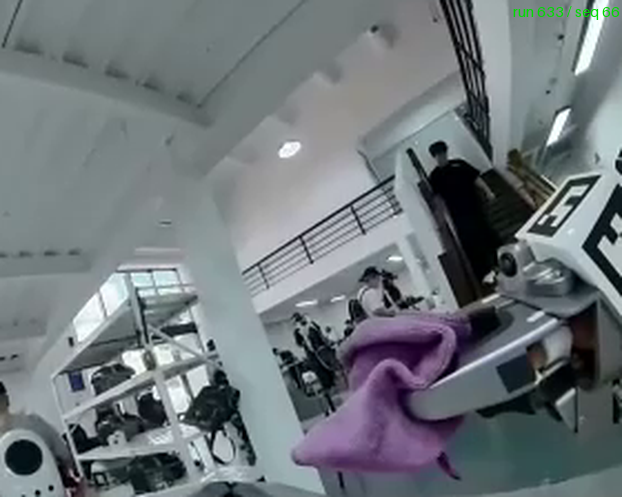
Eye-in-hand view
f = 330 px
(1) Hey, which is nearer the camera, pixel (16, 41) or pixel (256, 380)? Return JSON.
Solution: {"result": "pixel (16, 41)"}
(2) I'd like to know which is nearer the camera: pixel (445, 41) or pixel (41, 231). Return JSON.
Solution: {"result": "pixel (41, 231)"}
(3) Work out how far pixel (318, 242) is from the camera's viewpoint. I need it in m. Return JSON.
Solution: {"result_m": 8.26}
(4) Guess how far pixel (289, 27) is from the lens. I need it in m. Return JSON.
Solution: {"result_m": 1.79}
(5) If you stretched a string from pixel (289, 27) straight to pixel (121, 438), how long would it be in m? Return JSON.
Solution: {"result_m": 2.93}
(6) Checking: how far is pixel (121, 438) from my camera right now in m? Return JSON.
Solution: {"result_m": 1.93}
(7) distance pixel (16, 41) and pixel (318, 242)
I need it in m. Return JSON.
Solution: {"result_m": 7.39}
